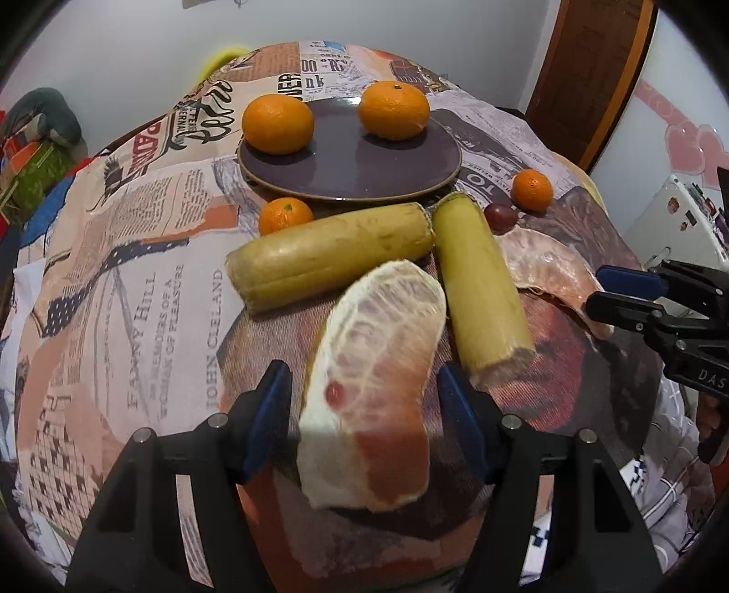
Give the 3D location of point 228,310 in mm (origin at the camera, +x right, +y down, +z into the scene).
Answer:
(-72, 8, 134)

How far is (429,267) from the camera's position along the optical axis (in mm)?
156

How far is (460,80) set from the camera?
1.41 metres

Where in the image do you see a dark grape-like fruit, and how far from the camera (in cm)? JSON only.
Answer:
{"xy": [500, 212], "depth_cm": 17.4}

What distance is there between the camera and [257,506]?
84 mm

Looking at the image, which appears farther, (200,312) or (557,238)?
(557,238)

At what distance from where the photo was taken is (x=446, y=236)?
0.15m

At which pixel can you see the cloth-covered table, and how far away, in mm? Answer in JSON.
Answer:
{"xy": [136, 283], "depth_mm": 131}

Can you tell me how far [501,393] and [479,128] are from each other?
31.8 cm

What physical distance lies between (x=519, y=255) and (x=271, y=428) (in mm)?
160

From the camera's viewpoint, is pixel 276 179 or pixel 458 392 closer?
pixel 458 392

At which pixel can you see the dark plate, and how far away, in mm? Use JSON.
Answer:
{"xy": [346, 175], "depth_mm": 203}

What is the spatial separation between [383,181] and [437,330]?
127 mm

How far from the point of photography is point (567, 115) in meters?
1.30

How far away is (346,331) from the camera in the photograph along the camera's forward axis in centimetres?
11.0

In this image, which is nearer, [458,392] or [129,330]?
[458,392]

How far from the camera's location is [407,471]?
0.276 ft

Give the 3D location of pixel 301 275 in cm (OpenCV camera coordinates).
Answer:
(-2.8, -0.8, 12.3)

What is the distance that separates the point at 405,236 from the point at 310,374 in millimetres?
80

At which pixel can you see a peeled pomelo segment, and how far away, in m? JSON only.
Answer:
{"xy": [378, 378], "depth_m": 0.101}

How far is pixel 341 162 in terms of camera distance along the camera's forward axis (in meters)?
0.21
